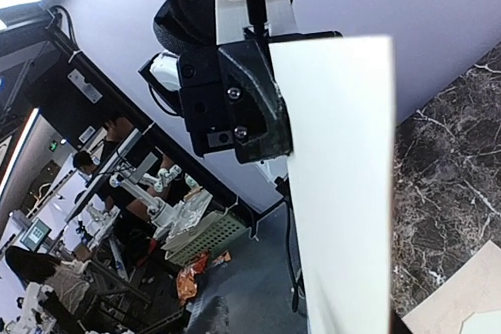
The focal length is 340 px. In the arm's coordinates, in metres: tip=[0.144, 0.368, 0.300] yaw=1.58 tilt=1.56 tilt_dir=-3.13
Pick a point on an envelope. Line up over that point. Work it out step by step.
Envelope: at (480, 326)
Where the gripper would land: below the picture
Gap right in the picture ≈ 0.008 m
Gap up in the picture ≈ 0.111 m
Picture right, in the arm's axes = (cos(yaw), sin(yaw)) = (cos(1.58), sin(1.58)) = (-0.009, 1.000)
Picture up, in the arm's axes = (-sin(yaw), cos(yaw)) = (-1.000, -0.009)
Move = gap right × picture right + gap up × picture up = 0.008 × (-0.009, 1.000) + 0.111 × (-1.000, -0.009) = (-0.111, 0.007) m
Target = tip + move = (0.144, 0.368) + (-0.111, 0.007) = (0.033, 0.375) m
Length of the move = √((-0.111)² + 0.007²) = 0.111 m
Lined up before moving (within 0.02 m)? 0.111 ≥ 0.02, so no
